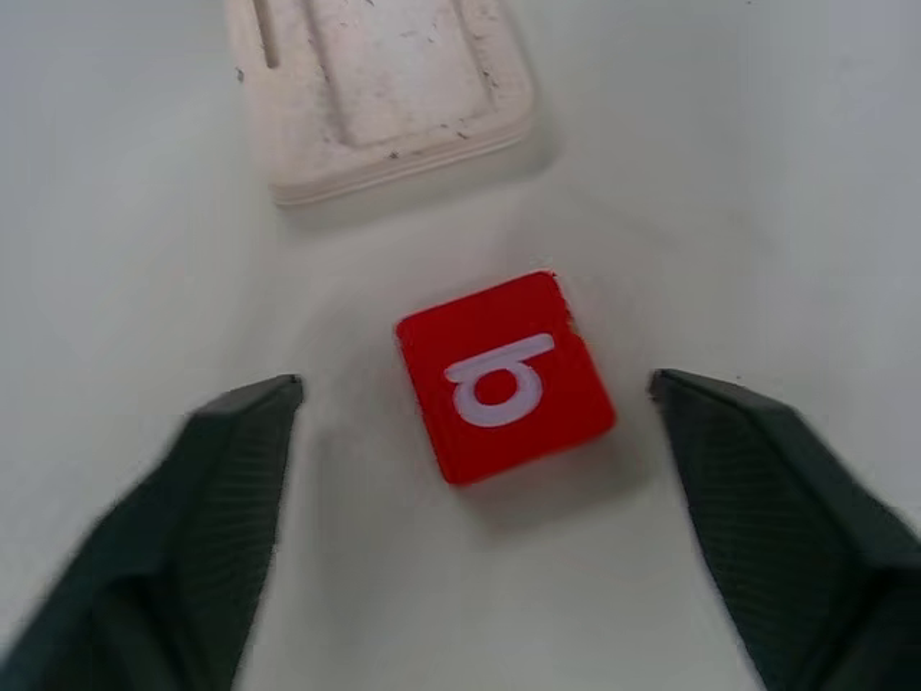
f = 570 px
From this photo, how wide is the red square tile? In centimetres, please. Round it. About 3 cm
